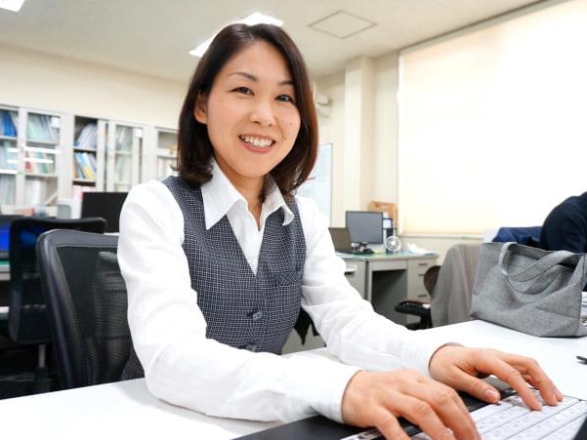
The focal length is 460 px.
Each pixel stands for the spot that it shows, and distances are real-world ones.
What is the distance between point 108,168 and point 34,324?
12.4 ft

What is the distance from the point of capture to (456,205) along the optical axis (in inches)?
182

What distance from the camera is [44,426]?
1.74 ft

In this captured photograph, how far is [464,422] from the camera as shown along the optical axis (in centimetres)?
46

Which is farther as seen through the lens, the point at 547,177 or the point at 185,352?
the point at 547,177

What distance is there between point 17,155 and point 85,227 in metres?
3.55

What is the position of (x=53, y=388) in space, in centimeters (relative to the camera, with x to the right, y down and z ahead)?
(-79, 55, 152)

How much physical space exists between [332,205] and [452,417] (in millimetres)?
5498

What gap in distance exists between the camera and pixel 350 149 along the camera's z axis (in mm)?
5481

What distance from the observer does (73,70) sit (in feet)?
18.3

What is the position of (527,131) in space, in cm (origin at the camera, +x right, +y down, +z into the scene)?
(208, -79, 406)

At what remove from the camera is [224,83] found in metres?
0.90

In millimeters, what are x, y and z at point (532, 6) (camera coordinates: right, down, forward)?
(2102, -1879, 4019)

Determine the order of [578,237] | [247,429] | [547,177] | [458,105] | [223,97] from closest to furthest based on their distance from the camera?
[247,429], [223,97], [578,237], [547,177], [458,105]

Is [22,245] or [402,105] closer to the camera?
[22,245]

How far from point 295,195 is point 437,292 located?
155 cm

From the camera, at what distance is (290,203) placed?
3.52ft

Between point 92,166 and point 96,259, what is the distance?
5056 millimetres

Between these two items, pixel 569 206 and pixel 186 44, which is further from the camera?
pixel 186 44

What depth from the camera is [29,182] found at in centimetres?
528

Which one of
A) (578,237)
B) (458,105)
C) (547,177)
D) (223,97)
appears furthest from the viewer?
(458,105)

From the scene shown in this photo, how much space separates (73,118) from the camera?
17.9ft

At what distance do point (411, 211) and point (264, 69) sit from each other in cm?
439
